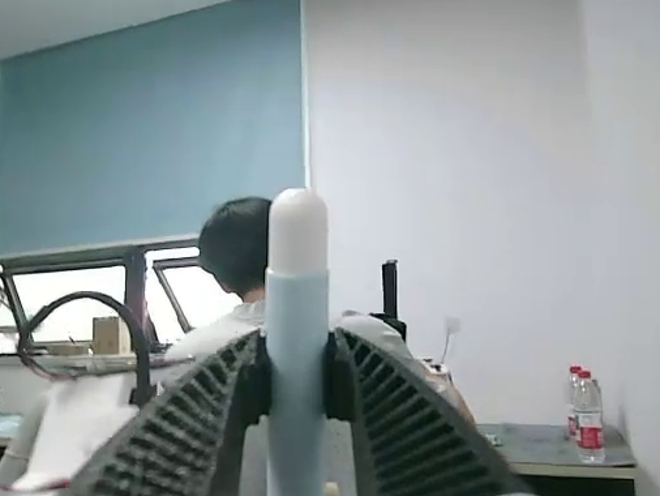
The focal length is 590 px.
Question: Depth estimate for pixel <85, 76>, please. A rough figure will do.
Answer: ~2.91 m

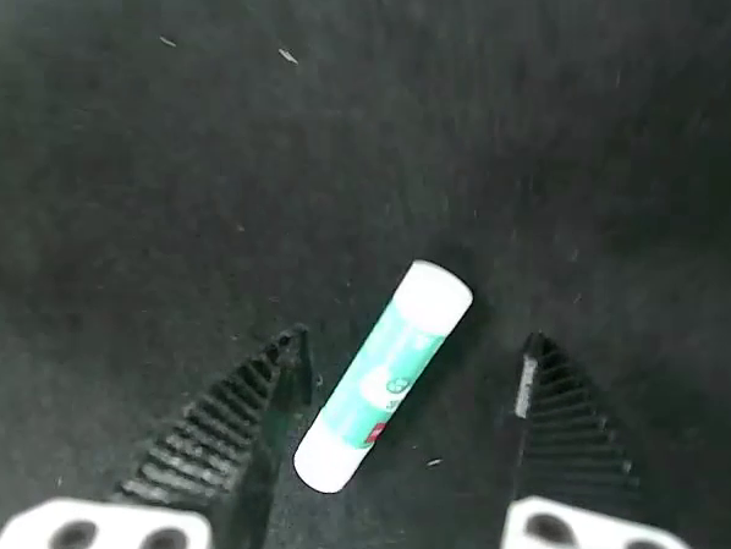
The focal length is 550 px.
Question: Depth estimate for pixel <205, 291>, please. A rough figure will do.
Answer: ~0.22 m

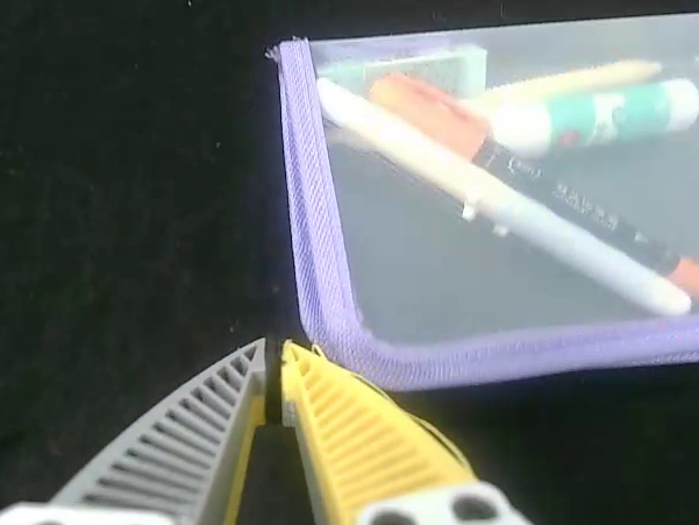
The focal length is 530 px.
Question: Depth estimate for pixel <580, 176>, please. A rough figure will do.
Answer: ~0.20 m

